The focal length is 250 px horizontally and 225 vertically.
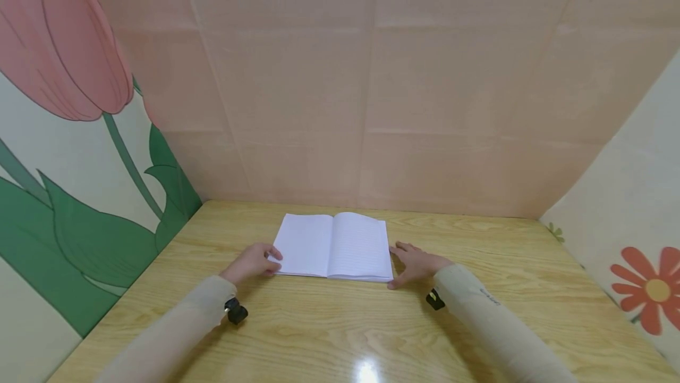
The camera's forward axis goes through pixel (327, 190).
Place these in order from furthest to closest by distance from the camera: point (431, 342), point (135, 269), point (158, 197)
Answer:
point (158, 197)
point (135, 269)
point (431, 342)

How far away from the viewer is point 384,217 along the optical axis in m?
0.733

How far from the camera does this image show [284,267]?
1.869 feet

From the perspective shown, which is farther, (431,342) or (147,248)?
(147,248)

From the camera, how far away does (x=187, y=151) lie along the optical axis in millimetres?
669

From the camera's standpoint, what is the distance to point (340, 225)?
2.263 feet

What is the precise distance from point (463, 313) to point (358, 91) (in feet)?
1.601

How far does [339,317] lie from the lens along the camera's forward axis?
484 mm

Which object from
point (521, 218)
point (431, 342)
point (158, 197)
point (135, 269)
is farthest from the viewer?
point (521, 218)

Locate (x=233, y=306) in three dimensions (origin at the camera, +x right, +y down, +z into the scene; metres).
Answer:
(-0.160, 0.220, 0.431)

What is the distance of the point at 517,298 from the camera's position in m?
0.521

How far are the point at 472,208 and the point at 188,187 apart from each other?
84.0 centimetres

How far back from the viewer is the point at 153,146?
0.593 meters

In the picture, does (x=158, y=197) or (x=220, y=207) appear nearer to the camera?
(x=158, y=197)

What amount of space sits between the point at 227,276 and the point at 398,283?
0.340 m

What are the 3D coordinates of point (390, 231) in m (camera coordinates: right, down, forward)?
(0.174, 0.121, 0.681)

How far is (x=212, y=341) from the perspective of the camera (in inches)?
17.70

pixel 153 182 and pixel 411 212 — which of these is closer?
pixel 153 182

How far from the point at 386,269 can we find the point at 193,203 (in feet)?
1.951

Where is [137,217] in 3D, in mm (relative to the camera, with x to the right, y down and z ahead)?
(-415, 66, 553)

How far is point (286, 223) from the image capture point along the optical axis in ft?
2.290

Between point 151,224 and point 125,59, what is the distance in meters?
0.393

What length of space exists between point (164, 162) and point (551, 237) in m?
1.037
